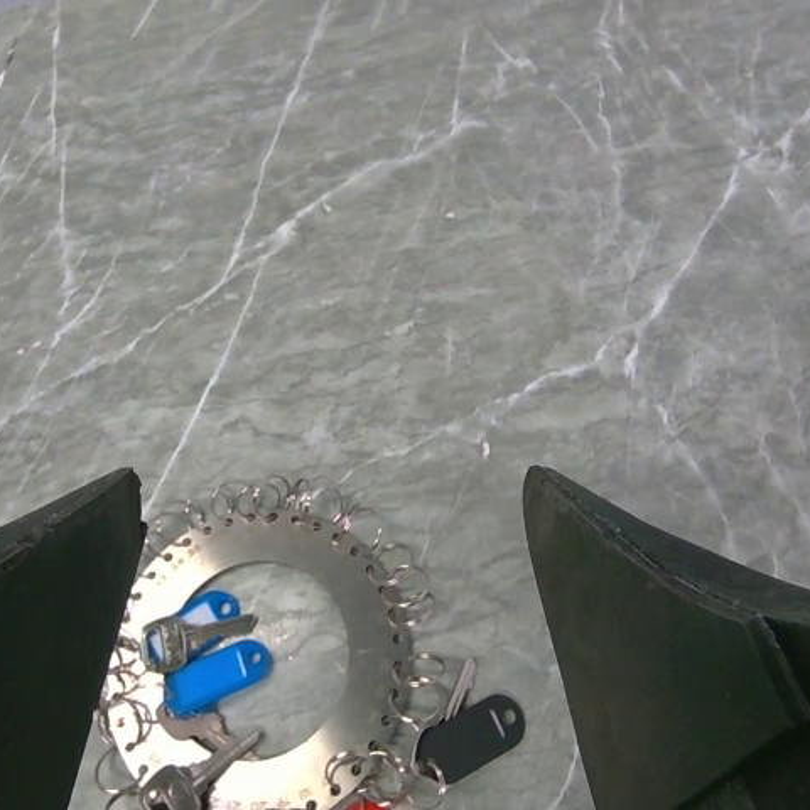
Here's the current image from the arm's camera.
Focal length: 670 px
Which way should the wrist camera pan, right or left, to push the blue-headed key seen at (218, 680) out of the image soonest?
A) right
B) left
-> A
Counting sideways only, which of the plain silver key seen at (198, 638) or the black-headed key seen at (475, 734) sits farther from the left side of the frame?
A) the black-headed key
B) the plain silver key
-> A
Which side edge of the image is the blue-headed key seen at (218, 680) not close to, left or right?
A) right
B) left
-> A
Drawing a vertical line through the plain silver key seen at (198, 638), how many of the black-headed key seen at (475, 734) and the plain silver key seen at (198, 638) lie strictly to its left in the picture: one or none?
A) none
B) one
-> A
